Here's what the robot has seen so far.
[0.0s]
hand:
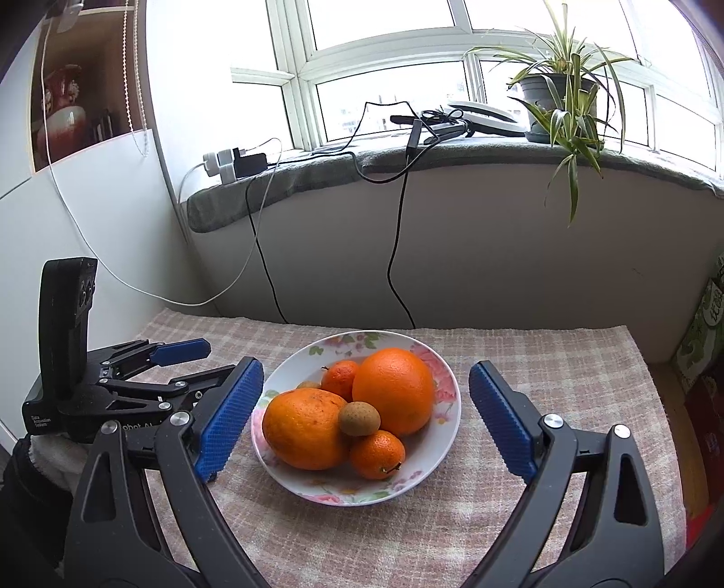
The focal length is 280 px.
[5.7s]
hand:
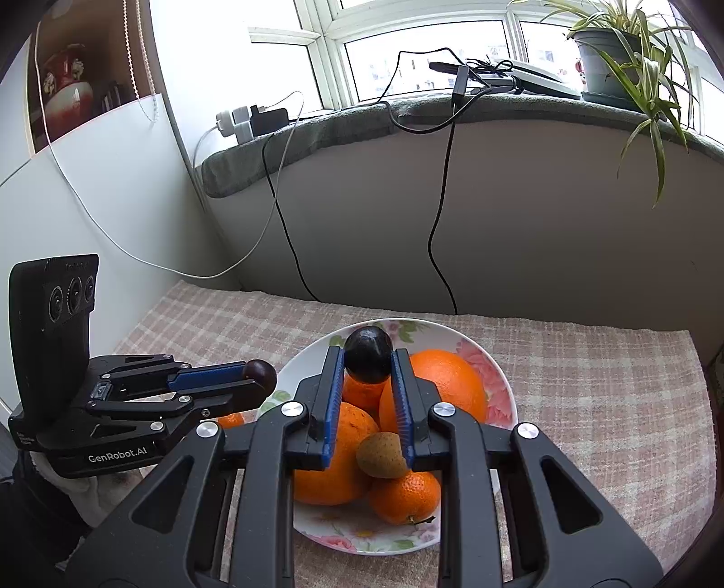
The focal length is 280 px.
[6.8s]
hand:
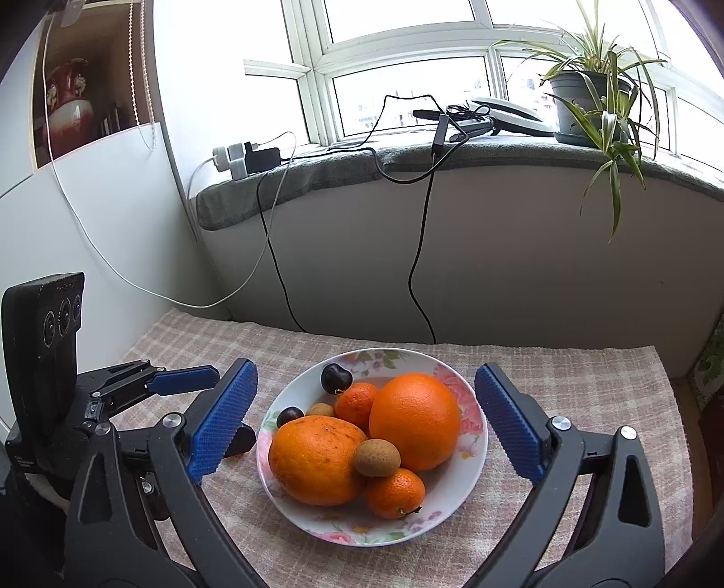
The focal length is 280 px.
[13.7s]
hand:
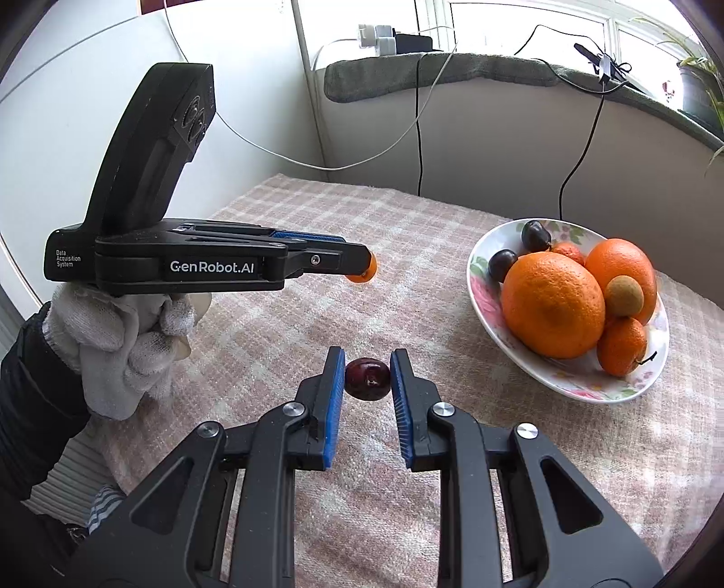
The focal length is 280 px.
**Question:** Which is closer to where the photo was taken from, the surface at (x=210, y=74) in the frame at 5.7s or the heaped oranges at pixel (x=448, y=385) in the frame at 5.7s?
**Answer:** the heaped oranges at pixel (x=448, y=385) in the frame at 5.7s

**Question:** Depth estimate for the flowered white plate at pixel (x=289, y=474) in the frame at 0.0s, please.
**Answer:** ~16.7 cm

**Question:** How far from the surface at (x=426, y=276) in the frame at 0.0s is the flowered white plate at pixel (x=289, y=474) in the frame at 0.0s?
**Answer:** ~33.5 cm

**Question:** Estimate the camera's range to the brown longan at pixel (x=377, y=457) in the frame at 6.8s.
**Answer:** ~13.5 cm

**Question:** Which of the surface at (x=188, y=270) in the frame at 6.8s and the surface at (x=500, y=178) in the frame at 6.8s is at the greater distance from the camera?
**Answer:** the surface at (x=188, y=270) in the frame at 6.8s

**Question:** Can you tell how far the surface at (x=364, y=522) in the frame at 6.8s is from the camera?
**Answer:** ~13.4 cm

